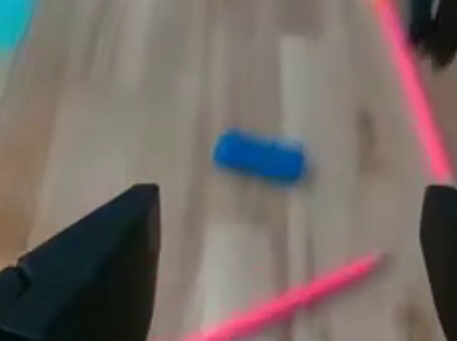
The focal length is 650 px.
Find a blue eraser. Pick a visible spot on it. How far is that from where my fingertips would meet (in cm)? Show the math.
Where the fingertips would meet: pixel (304, 218), depth ≈ 11.0 cm
Blue eraser: pixel (264, 158), depth ≈ 36.1 cm
Forward = object depth - fingertip depth = 36.1 - 11.0 = 25.1 cm
Right of the fingertips ≈ 0.1 cm
Down from the fingertips ≈ 1.1 cm
Distance = √(forward² + right² + down²) = √(25.1² + 0.1² + 1.1²) = 25.1 cm
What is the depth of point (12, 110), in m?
0.363
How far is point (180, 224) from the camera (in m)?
0.335
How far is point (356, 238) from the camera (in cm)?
34.5
